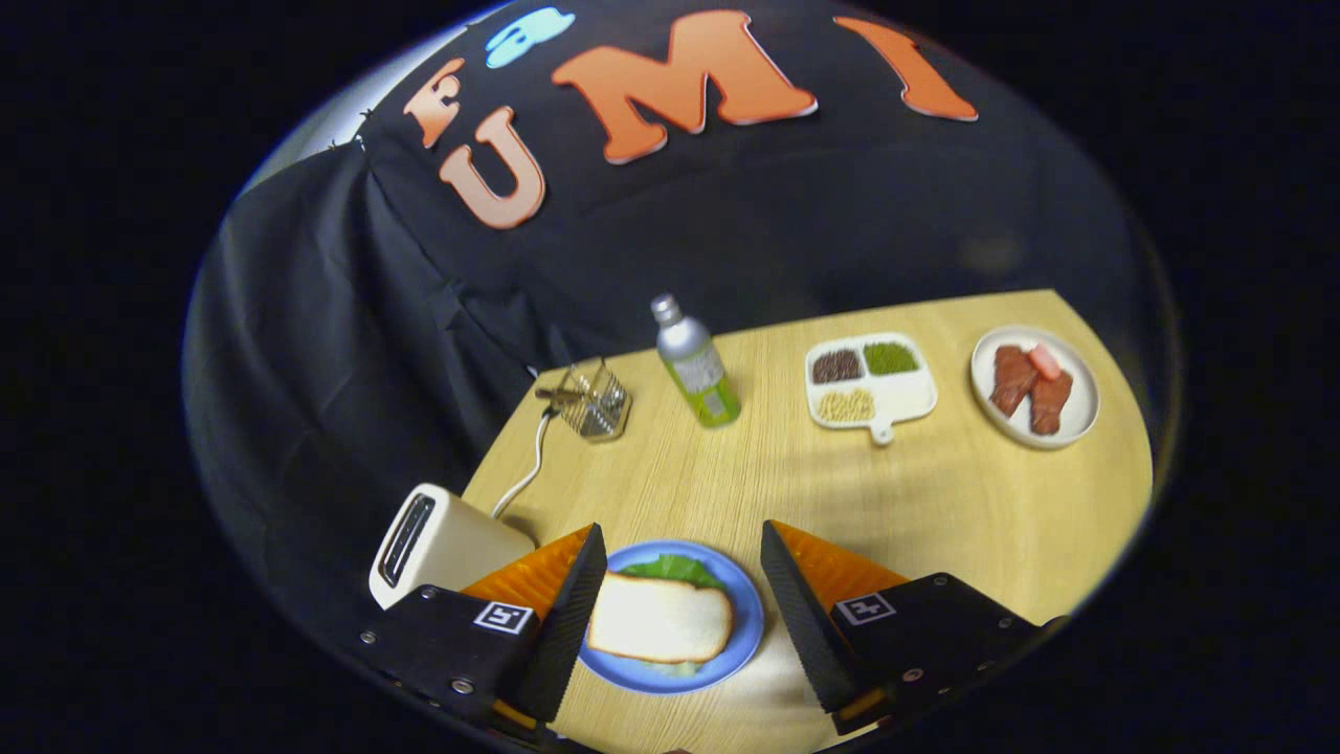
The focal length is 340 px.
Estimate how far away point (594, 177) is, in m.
0.487
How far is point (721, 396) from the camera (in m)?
0.401
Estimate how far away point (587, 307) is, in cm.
79.2
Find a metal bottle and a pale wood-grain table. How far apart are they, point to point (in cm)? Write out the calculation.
Metal bottle: pixel (695, 366), depth ≈ 36.6 cm
Pale wood-grain table: pixel (942, 503), depth ≈ 23.2 cm
Gap across the image ≈ 27.1 cm
Depth gap = 36.6 - 23.2 = 13.4 cm
Straight-line distance = √(gap across the image² + depth gap²) = √(27.1² + 13.4²) = 30.2 cm
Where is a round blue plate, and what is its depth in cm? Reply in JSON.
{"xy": [749, 607], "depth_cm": 22.9}
